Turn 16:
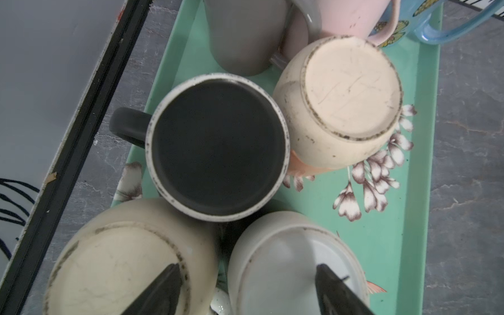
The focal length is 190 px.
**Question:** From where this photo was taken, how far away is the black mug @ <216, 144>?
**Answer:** Approximately 10.5 cm

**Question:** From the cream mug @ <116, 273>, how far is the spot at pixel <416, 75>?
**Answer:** Approximately 34.9 cm

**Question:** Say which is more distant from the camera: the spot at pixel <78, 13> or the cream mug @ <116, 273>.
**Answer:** The spot at pixel <78, 13>

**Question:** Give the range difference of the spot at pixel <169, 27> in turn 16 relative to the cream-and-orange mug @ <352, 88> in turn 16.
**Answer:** Approximately 10.3 cm

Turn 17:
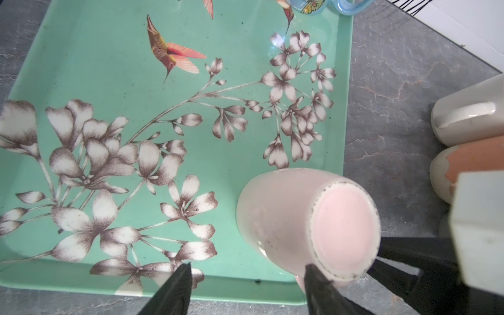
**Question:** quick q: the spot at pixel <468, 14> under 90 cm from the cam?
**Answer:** Yes

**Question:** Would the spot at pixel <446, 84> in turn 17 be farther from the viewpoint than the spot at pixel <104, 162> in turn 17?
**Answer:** Yes

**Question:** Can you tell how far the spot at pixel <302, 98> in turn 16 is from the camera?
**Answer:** Approximately 11.9 cm

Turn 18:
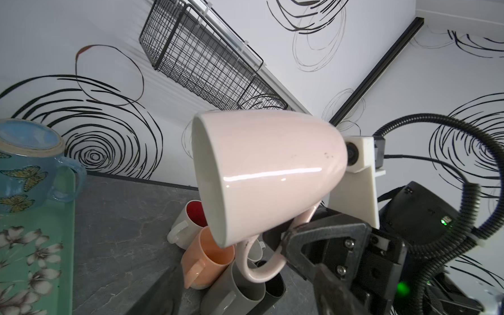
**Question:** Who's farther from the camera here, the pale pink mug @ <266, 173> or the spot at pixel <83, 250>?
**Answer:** The spot at pixel <83, 250>

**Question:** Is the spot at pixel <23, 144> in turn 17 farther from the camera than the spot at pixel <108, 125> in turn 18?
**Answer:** No

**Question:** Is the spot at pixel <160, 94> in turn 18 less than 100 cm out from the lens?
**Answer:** Yes

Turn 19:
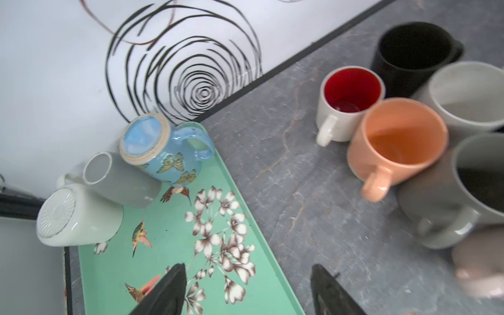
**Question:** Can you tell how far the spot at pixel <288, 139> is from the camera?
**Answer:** Approximately 36.3 cm

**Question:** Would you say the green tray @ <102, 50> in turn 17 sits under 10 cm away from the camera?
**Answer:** No

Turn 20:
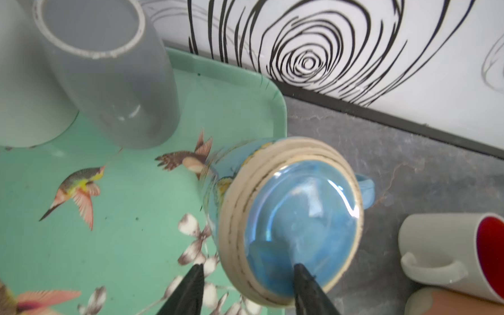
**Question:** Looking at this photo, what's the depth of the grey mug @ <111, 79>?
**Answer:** Approximately 11.3 cm

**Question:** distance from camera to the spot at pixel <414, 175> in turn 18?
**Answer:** Approximately 67.6 cm

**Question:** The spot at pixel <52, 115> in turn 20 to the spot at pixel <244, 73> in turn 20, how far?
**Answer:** Approximately 19.0 cm

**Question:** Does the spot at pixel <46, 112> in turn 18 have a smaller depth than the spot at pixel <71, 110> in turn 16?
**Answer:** No

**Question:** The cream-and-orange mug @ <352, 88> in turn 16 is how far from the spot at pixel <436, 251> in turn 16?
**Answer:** Approximately 21.9 cm

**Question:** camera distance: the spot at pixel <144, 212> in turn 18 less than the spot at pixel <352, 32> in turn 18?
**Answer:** Yes

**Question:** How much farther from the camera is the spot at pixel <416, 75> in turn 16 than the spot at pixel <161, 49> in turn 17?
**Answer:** 5.2 cm

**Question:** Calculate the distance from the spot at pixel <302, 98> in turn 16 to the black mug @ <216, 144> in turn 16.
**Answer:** Approximately 5.9 cm

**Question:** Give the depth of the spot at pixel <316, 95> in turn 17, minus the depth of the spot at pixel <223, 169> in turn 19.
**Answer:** -11.1 cm

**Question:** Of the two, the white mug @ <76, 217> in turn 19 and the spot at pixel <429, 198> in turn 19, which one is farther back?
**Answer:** The white mug @ <76, 217> in turn 19

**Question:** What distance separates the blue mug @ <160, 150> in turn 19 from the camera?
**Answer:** Approximately 26.9 cm

